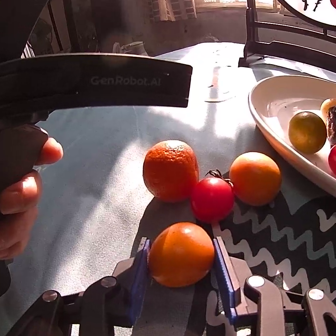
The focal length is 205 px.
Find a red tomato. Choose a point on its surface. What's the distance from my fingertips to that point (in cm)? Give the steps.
Where the fingertips would meet: pixel (184, 248), depth ≈ 12.9 cm
Red tomato: pixel (211, 199), depth ≈ 13.5 cm
Forward = object depth − fingertip depth = 13.5 − 12.9 = 0.6 cm
Right of the fingertips ≈ 1.8 cm
Down from the fingertips ≈ -3.1 cm
Total distance = √(forward² + right² + down²) = √(0.6² + 1.8² + (-3.1)²) = 3.6 cm
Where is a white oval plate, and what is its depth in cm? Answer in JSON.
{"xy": [277, 105], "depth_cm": 22.6}
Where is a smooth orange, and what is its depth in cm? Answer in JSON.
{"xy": [180, 257], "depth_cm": 10.1}
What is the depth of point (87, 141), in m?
0.241
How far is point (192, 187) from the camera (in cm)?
14.3
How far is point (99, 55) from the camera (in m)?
0.061
